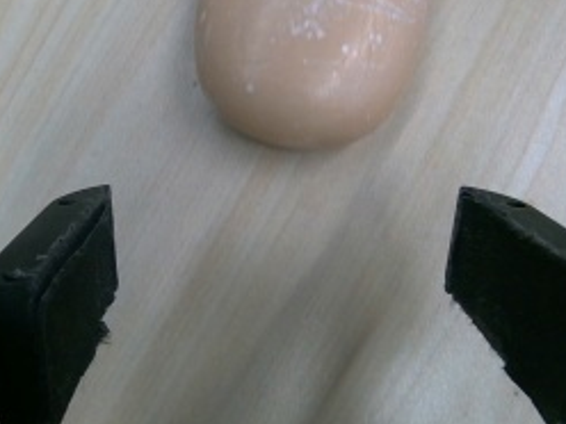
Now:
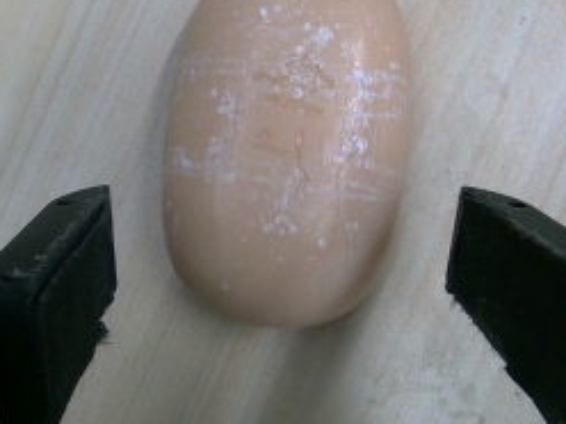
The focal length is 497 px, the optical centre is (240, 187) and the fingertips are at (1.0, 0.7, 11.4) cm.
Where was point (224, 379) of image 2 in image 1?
[237, 214]
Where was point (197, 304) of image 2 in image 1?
[220, 125]
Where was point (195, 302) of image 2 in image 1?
[218, 122]
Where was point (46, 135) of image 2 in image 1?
out of view
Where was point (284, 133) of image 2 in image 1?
out of view
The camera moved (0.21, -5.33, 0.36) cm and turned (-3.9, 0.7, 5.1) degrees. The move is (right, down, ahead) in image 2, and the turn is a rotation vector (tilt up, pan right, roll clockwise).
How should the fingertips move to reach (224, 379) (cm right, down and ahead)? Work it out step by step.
Match in image 1: (237, 214)
Lens distortion: small
Without the rotation = (237, 214) rotated by (3.9, -0.7, -5.1) degrees = (232, 181)
Disparity in y = 181 − 379 = -198 px
Pixels from centre = 181 − 187 = -6 px
Depth = (focal length × move down − pixels from centre × move ahead) / disparity = (497 × (-5.33) − (-6) × 0.36) / (-198) = (-2649.01 − (-2.16)) / (-198) = -2646.85 / (-198) = 13.4 cm
Right of the camera = (x − centre x) × depth / focal length = (224 − 240) × 13.4 / 497 = -0.4 cm
Down from the camera = (y − centre y) × depth / focal length = (379 − 187) × 13.4 / 497 = 5.2 cm
Offset = (right, down, depth) − fingertips = (-0.4, 5.2, 13.4) − (1.0, 0.7, 11.4) = (-1.4, 4.5, 2.0) cm
Would the fingertips close on that exact spot? no
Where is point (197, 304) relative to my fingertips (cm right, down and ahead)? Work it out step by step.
Match in image 1: (220, 125)
Lens distortion: small
Without the rotation = (220, 125) rotated by (3.9, -0.7, -5.1) degrees = (207, 93)
Disparity in y = 93 − 304 = -211 px
Pixels from centre = 93 − 187 = -94 px
Depth = (focal length × move down − pixels from centre × move ahead) / disparity = (497 × (-5.33) − (-94) × 0.36) / (-211) = (-2649.01 − (-33.84)) / (-211) = -2615.17 / (-211) = 12.4 cm
Right of the camera = (x − centre x) × depth / focal length = (197 − 240) × 12.4 / 497 = -1.1 cm
Down from the camera = (y − centre y) × depth / focal length = (304 − 187) × 12.4 / 497 = 2.9 cm
Offset = (right, down, depth) − fingertips = (-1.1, 2.9, 12.4) − (1.0, 0.7, 11.4) = (-2.1, 2.2, 1.0) cm
Would the fingertips close on that exact spot? no
